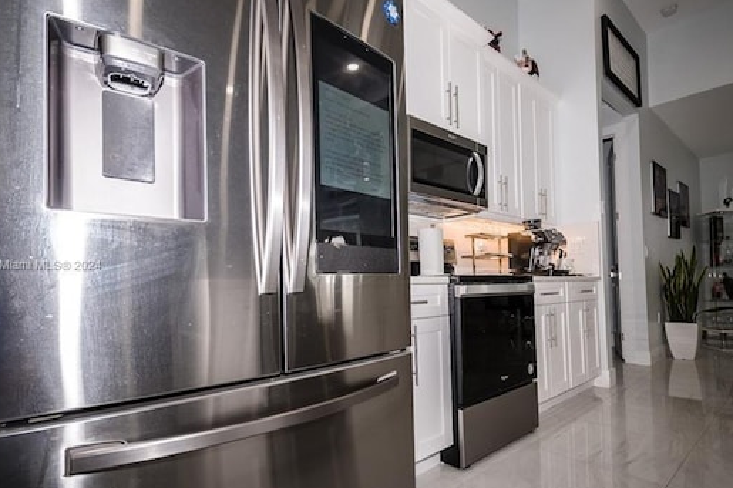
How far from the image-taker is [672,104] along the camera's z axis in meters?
4.57

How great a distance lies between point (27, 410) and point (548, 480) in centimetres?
190

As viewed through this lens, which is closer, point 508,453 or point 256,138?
point 256,138

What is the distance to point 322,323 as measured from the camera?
922 millimetres

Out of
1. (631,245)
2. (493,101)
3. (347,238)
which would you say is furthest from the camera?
(631,245)

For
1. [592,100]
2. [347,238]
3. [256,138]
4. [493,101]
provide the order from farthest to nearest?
[592,100], [493,101], [347,238], [256,138]

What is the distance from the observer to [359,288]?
1.01 metres

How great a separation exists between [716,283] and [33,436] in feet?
24.8

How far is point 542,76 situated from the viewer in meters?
3.82

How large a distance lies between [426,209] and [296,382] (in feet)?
6.19

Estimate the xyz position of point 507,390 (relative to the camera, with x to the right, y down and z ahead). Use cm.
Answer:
(78, 81, 206)

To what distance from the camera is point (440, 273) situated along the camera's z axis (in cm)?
202

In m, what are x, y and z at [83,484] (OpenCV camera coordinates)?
(-0.46, 0.39, 0.60)

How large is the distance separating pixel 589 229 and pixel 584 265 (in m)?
0.32

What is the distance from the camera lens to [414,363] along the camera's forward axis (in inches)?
66.4

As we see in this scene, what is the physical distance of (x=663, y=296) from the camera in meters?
4.48

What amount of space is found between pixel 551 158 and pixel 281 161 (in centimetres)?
334

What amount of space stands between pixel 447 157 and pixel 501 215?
0.88m

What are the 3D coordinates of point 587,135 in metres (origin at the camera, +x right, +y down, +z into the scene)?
(1.98, -0.96, 3.47)

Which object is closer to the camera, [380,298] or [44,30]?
[44,30]

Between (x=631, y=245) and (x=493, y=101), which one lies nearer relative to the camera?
(x=493, y=101)

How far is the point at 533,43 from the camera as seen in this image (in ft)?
12.8

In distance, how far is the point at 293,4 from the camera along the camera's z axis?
3.00 ft
